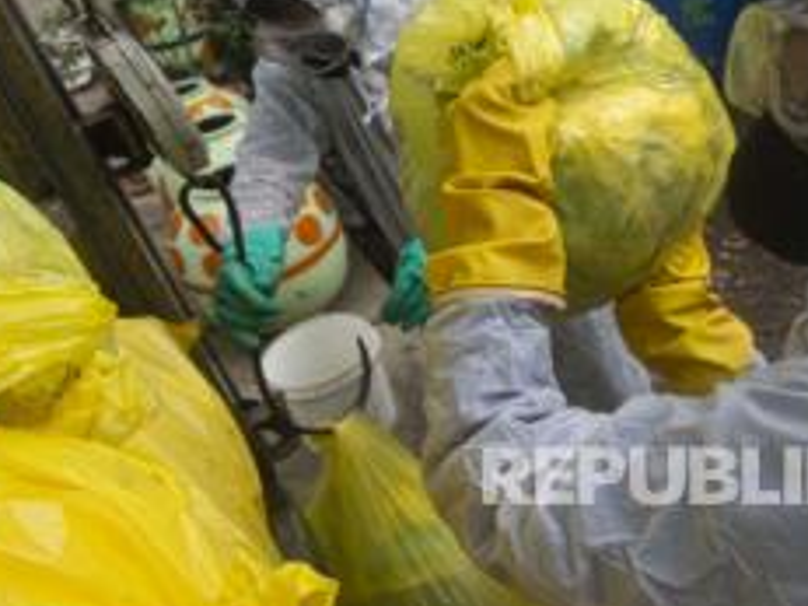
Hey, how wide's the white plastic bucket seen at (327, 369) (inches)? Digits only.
9

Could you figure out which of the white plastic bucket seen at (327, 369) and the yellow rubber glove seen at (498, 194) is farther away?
white plastic bucket

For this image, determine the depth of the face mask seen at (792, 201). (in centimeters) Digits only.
116

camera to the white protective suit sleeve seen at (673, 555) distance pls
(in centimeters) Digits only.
106

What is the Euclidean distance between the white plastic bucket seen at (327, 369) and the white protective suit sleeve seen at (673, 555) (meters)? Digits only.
1.27

